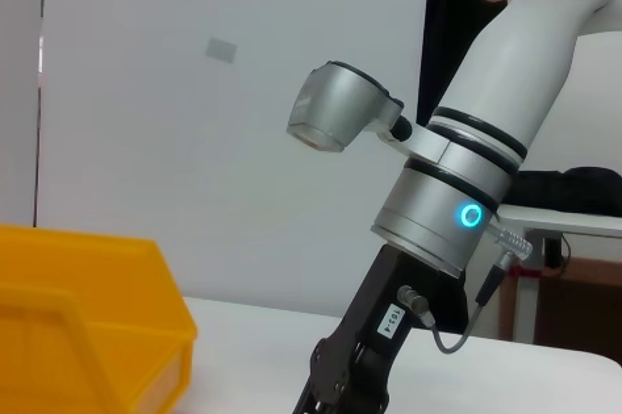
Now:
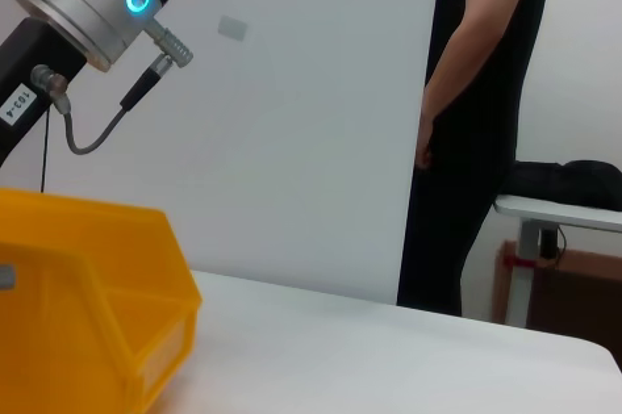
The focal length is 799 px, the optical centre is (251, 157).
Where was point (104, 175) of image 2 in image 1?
[97, 204]
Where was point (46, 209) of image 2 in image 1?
[34, 244]
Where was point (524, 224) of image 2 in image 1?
[527, 234]
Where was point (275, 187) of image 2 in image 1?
[271, 209]
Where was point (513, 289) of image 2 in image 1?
[519, 301]
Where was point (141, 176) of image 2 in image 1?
[134, 204]
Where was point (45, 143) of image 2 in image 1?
[36, 175]
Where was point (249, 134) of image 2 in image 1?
[242, 157]
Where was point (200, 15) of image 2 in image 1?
[188, 38]
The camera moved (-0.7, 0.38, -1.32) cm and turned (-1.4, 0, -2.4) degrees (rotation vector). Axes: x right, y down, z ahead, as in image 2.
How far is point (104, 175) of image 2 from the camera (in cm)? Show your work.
Match in image 1: (97, 204)
Lens distortion: small
Corrected for the turn = (97, 204) rotated by (1.4, 0, 2.4) degrees = (96, 178)
Parallax in x = 96 - 104 = -8 px, too small to triangulate
Depth by eye ~ 88.2 cm
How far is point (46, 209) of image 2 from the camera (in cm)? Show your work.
Match in image 1: (34, 244)
Lens distortion: small
Corrected for the turn = (34, 244) rotated by (1.4, 0, 2.4) degrees = (31, 215)
Parallax in x = 31 - 46 = -15 px
Pixels from centre = 31 - 251 = -220 px
Depth = (focal length * move right - pixels from centre * move ahead) / parallax = (799 * (-0.7) - (-220) * (-1.32)) / (-15) = (-559.3 - 290.4) / (-15) = -849.7 / (-15) = 56.6 cm
